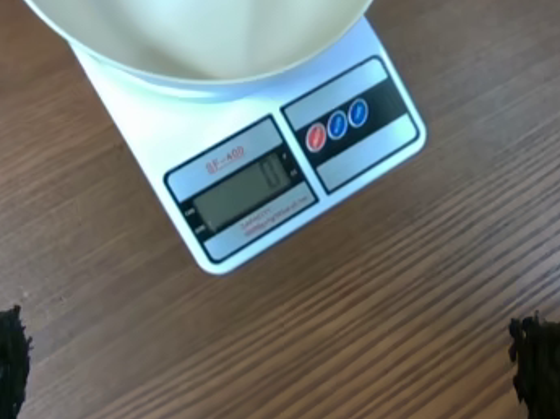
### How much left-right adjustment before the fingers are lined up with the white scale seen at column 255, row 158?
1.4 cm left

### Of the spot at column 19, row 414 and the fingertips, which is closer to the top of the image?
the fingertips

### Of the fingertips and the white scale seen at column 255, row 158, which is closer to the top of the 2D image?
the white scale seen at column 255, row 158

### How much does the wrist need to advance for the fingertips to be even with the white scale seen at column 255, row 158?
18.3 cm

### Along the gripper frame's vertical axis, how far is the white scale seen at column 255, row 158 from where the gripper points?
5.3 cm down

